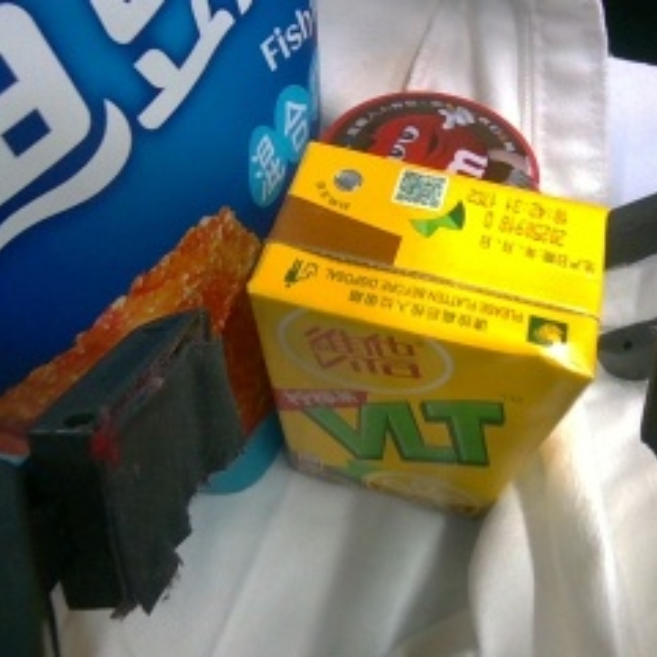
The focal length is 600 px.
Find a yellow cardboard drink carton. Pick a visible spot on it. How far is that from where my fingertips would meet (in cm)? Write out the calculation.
Where the fingertips would meet: at (430, 339), depth ~ 11.2 cm
Yellow cardboard drink carton: at (428, 280), depth ~ 10.8 cm
Forward = object depth - fingertip depth = 10.8 - 11.2 = -0.4 cm
Right of the fingertips ~ -0.1 cm
Down from the fingertips ~ -1.1 cm
Distance = sqrt(forward**2 + right**2 + down**2) = sqrt((-0.4)**2 + (-0.1)**2 + (-1.1)**2) = 1.2 cm
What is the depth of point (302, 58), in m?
0.14
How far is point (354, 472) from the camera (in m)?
0.17
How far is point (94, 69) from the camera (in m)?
0.09
